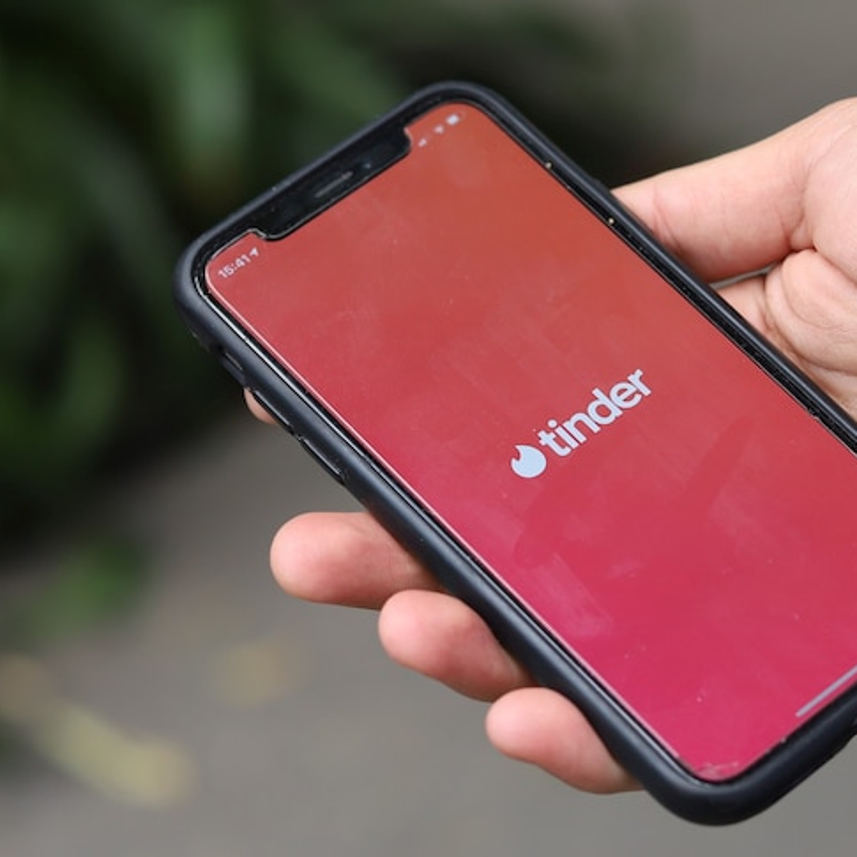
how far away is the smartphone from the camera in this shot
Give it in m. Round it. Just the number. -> 0.42
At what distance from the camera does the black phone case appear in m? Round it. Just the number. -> 0.40
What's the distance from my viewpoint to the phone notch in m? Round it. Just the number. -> 0.44
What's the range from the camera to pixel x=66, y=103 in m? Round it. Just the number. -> 0.60
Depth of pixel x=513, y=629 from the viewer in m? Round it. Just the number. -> 0.40
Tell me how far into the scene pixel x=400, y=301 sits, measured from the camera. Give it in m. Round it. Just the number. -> 0.43
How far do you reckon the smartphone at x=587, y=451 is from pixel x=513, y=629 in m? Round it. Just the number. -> 0.04
